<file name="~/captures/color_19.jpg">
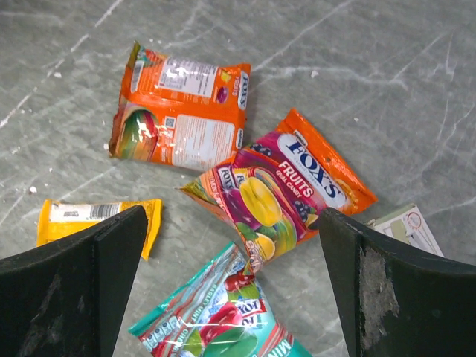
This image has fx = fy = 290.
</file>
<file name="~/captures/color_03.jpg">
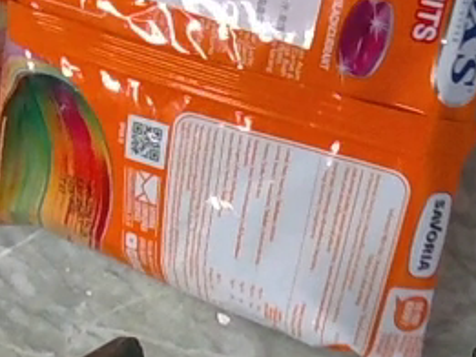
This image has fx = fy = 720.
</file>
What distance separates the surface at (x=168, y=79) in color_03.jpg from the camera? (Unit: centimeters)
18.8 cm
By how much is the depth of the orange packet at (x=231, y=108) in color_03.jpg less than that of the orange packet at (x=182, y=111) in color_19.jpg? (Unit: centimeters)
13.3 cm
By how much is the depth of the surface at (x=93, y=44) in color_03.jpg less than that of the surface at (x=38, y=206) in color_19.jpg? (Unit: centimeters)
13.5 cm
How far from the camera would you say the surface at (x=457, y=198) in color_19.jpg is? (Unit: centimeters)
34.2 cm
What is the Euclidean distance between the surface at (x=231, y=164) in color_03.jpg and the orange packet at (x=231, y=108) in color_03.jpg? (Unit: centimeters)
1.4 cm
